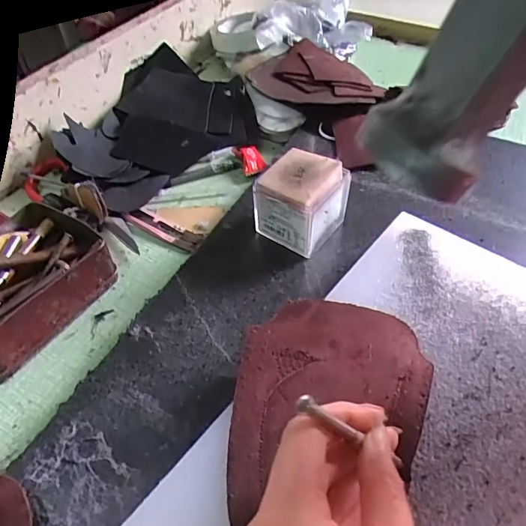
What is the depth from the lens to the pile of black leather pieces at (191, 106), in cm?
50.6
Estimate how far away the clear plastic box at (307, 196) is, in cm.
35.6
